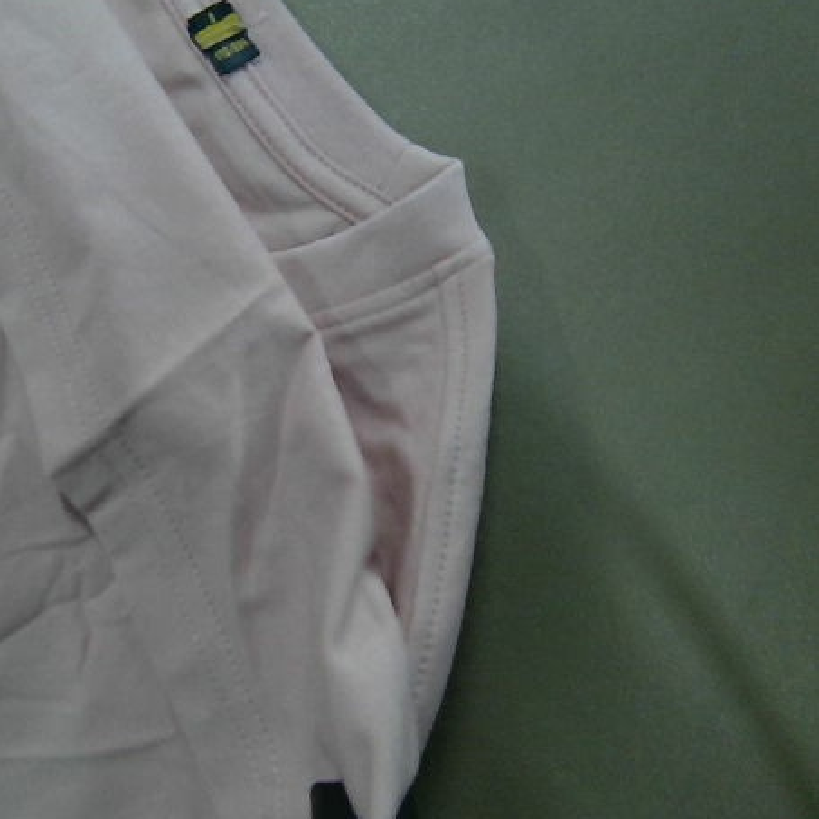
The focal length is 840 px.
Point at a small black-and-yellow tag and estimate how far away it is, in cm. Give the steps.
Pixel: (217, 28)
Opposite edges: (204, 10), (241, 65)
Size in the image = √((241 - 204)² + (65 - 10)²) = 66 px
Physical size ≈ 1.6 cm
Depth = focal length × physical size / size in the image = 840 × 1.6 / 66 = 20.4 cm
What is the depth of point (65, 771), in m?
0.183
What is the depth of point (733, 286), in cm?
18.5
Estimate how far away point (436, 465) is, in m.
0.182
